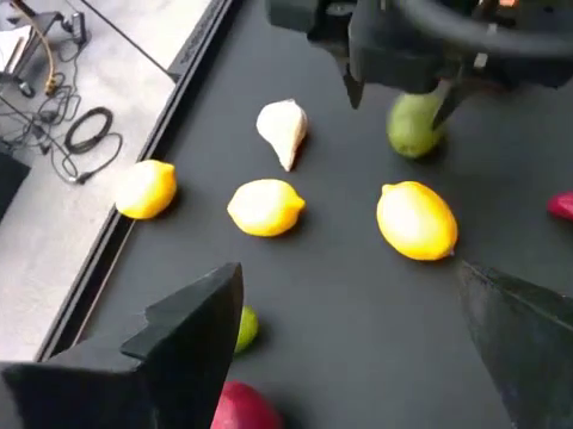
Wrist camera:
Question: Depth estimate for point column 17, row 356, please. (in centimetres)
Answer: Somewhere near 170.9 cm.

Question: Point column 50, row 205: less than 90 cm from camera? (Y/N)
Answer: N

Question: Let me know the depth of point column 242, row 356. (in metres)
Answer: Roughly 0.337 m from the viewpoint.

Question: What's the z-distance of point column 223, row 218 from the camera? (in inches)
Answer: About 16.0 in.

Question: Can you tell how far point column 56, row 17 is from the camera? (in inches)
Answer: It's roughly 104.2 in from the lens.

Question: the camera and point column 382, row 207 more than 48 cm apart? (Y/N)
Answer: N

